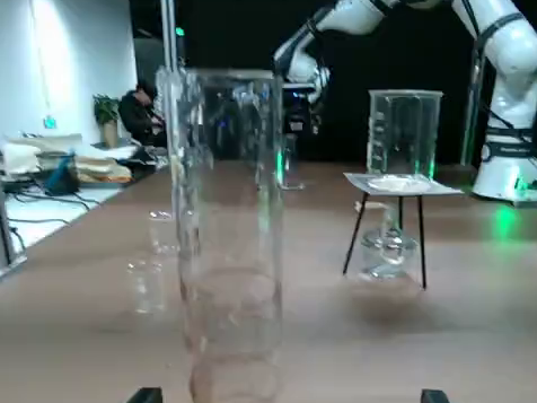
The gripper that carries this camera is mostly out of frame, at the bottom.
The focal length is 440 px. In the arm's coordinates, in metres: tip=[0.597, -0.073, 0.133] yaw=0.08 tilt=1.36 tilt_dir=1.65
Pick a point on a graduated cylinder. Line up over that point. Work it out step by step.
Graduated cylinder: pixel (232, 301)
Spot straight below the gripper: below the image
Gap right in the image ≈ -0.015 m
Gap up in the image ≈ -0.017 m (as if seen from straight overhead; perspective puts the point's pixel above the landing spot)
Image right, in the arm's axes = (cos(yaw), sin(yaw)) = (cos(0.08), sin(0.08)) = (0.997, 0.080)
Image up, in the arm's axes = (-sin(yaw), cos(yaw)) = (-0.080, 0.997)
Move = gap right · image right + gap up · image up = -0.015 · (0.997, 0.080) + (-0.017) · (-0.080, 0.997) = (-0.014, -0.018) m
Target = tip + move = (0.597, -0.073) + (-0.014, -0.018) = (0.583, -0.091) m
Length of the move = √((-0.014)² + (-0.018)²) = 0.023 m
Lined up before moving (within 0.02 m)? 0.023 ≥ 0.02, so no
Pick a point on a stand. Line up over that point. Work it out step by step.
Stand: pixel (401, 184)
Spot straight below the gripper: below the image
Gap right in the image ≈ 0.107 m
Gap up in the image ≈ 0.427 m
Image right, in the arm's axes = (cos(yaw), sin(yaw)) = (cos(0.08), sin(0.08)) = (0.997, 0.080)
Image up, in the arm's axes = (-sin(yaw), cos(yaw)) = (-0.080, 0.997)
Move = gap right · image right + gap up · image up = 0.107 · (0.997, 0.080) + 0.427 · (-0.080, 0.997) = (0.073, 0.434) m
Target = tip + move = (0.597, -0.073) + (0.073, 0.434) = (0.670, 0.361) m
Length of the move = √(0.073² + 0.434²) = 0.440 m
Lined up before moving (within 0.02 m)? 0.440 ≥ 0.02, so no
